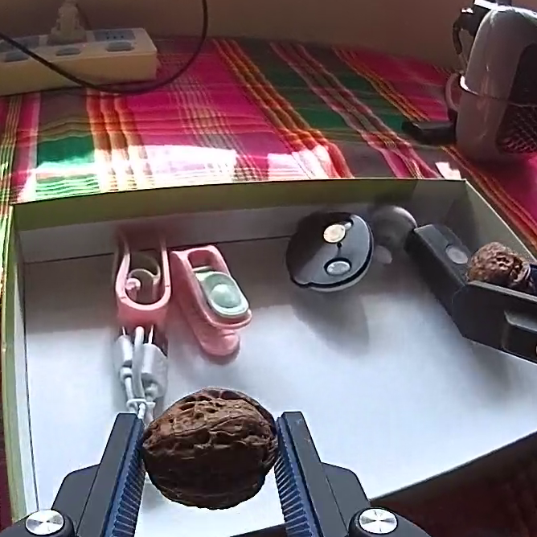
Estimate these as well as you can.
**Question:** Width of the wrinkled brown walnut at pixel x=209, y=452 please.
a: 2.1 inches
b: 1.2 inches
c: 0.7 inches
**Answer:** b

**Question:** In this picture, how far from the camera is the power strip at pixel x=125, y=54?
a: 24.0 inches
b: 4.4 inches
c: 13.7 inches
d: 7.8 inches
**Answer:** c

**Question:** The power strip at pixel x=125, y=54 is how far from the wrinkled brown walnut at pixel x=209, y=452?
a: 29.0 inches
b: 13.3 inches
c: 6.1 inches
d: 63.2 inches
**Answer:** b

